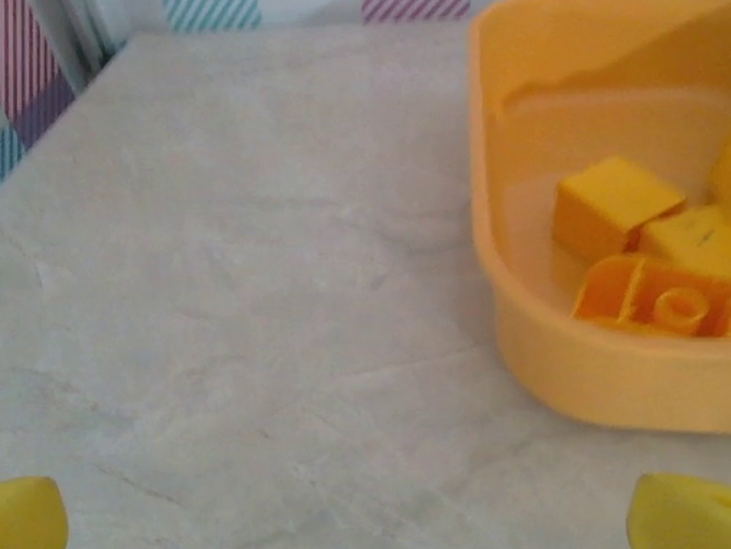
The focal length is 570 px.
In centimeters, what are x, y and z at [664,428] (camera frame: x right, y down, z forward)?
(9.8, 5.1, 18.7)

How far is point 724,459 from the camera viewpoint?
19.2 cm

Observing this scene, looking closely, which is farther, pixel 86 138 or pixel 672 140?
pixel 86 138

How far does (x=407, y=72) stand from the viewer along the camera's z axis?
1.304 ft

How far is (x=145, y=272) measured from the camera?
0.925 ft

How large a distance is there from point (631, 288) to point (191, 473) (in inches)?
6.60

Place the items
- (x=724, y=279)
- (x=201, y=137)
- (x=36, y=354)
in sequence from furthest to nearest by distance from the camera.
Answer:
1. (x=201, y=137)
2. (x=36, y=354)
3. (x=724, y=279)

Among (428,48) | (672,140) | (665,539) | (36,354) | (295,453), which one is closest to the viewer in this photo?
(665,539)

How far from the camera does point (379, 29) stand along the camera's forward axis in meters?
0.450

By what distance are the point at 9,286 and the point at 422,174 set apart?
22.8 centimetres

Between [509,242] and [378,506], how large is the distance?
138 mm

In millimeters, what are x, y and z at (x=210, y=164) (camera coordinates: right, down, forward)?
(-95, -67, 343)

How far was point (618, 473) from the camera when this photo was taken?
0.629ft

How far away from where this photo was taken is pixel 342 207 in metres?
0.302

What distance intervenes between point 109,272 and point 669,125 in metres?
0.312

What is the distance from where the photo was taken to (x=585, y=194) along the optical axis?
23.9 cm

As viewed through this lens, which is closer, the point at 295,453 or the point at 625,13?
the point at 295,453

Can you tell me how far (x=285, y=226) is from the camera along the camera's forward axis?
0.296m

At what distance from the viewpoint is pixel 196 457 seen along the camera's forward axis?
0.209m

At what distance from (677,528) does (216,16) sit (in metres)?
0.509

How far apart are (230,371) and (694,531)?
0.187 metres

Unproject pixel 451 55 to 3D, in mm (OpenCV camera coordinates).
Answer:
(61, -155, 408)
